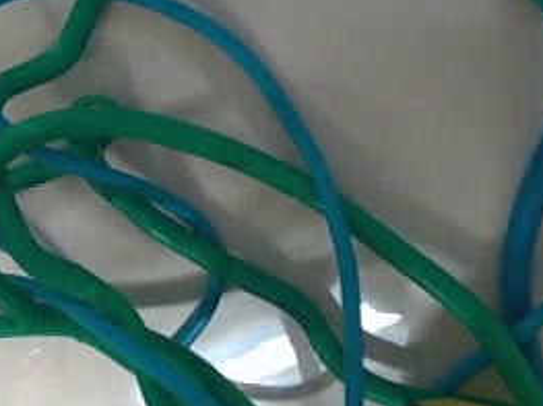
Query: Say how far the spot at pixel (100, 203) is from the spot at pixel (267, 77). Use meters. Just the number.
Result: 0.026
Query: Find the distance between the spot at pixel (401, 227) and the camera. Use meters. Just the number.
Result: 0.090
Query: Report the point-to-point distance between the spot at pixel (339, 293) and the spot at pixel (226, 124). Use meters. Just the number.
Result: 0.024
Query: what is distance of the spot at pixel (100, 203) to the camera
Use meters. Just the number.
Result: 0.094
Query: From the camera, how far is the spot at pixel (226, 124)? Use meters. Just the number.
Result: 0.087
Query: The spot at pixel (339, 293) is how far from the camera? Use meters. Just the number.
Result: 0.095
